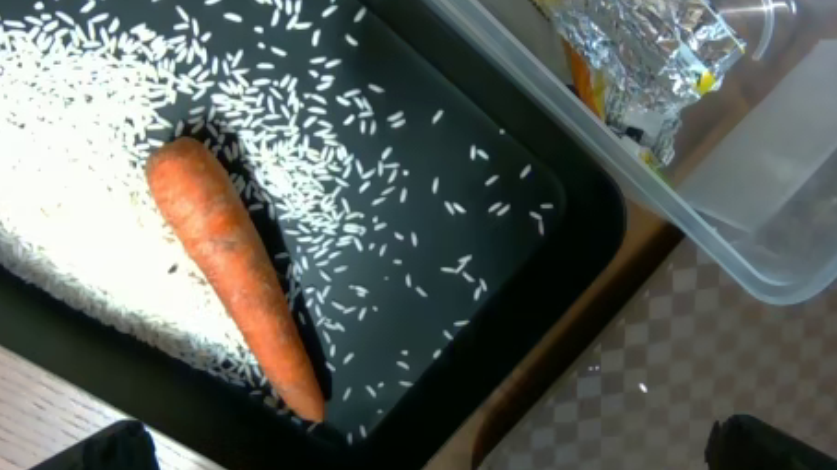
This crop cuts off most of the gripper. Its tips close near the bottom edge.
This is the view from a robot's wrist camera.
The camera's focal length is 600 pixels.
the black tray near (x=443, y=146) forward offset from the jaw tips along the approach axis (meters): 0.18
